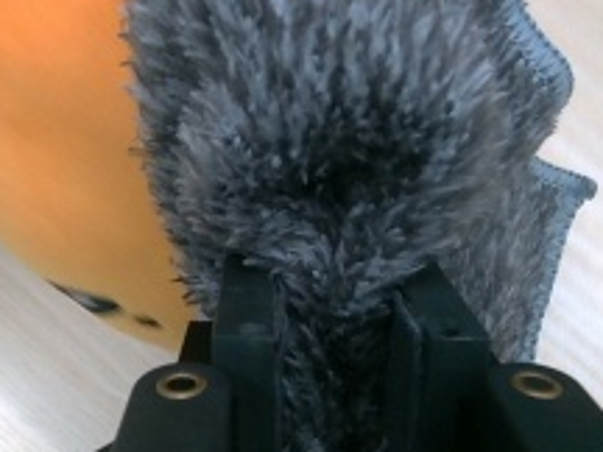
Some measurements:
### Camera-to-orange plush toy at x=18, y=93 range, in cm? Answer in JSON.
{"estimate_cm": 11.3}

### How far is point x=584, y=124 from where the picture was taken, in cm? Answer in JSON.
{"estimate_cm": 24.0}

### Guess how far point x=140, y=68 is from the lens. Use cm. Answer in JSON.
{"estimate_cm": 8.4}

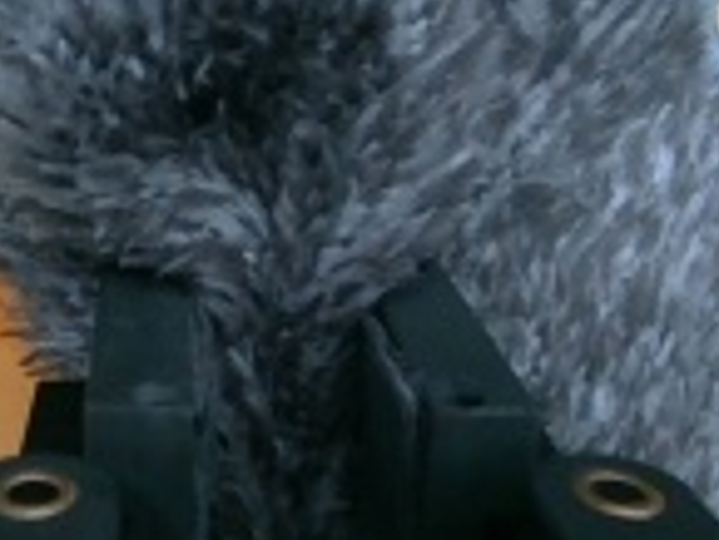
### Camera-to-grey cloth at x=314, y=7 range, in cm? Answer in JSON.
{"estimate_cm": 9.0}

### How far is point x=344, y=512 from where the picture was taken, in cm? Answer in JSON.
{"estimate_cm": 9.3}

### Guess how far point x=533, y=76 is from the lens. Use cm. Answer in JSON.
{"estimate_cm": 10.6}

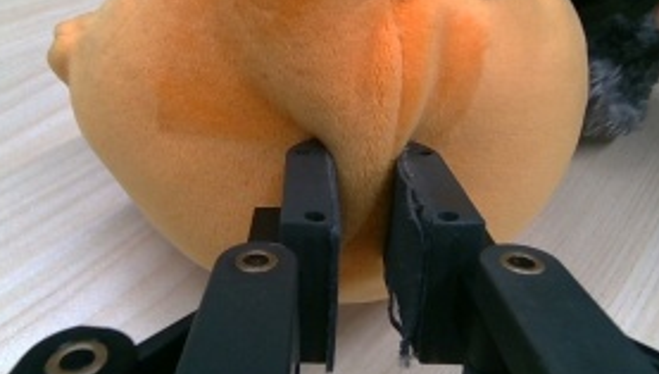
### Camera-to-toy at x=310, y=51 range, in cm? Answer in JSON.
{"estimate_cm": 8.6}

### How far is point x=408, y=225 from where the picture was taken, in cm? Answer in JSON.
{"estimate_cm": 8.2}

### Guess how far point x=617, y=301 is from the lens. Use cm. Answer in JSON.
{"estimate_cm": 18.6}

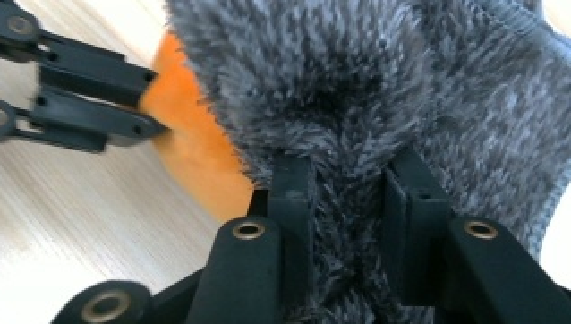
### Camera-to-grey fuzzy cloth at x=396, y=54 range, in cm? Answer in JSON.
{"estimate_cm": 8.0}

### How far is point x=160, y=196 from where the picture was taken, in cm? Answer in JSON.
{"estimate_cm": 19.3}

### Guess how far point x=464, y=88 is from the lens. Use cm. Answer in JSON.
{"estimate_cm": 9.2}

